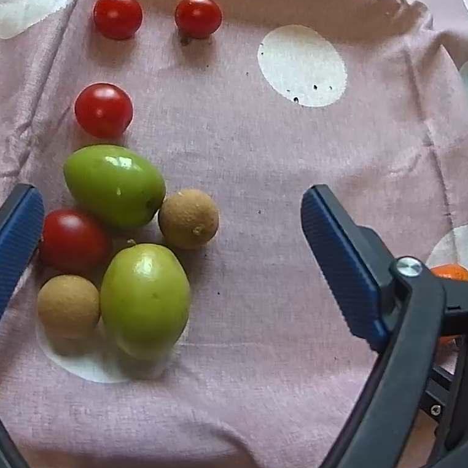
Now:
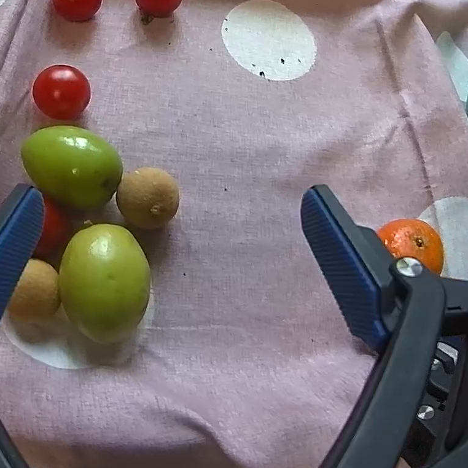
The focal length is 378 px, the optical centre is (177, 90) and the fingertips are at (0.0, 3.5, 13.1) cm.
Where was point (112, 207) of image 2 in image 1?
[152, 227]
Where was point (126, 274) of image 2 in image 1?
[170, 294]
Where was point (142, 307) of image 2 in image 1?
[183, 325]
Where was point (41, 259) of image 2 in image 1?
[81, 275]
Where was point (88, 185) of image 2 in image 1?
[132, 205]
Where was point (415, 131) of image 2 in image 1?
[438, 160]
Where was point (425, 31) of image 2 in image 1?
[450, 62]
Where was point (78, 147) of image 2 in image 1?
[123, 167]
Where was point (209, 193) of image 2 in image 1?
[243, 215]
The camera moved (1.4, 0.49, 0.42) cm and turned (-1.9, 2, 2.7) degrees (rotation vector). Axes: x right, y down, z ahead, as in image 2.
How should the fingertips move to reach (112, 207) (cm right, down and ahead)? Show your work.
In image 1: (152, 227)
Lens distortion: too large to triangulate
Depth: about 16.0 cm
Right of the camera: about -2.9 cm
Down from the camera: about 5.2 cm
From the fingertips = (right, down, depth) - fingertips = (-2.9, 5.2, 16.0) - (0.0, 3.5, 13.1) = (-2.9, 1.7, 2.9) cm
Would closing now pinch that exact spot? no
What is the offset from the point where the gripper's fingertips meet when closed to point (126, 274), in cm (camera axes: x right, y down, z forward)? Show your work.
In image 1: (170, 294)
Lens distortion: too large to triangulate
Depth: about 11.8 cm
Right of the camera: about -1.8 cm
Down from the camera: about 6.4 cm
From the fingertips = (right, down, depth) - fingertips = (-1.8, 6.4, 11.8) - (0.0, 3.5, 13.1) = (-1.8, 2.9, -1.3) cm
Would closing now pinch that exact spot? no
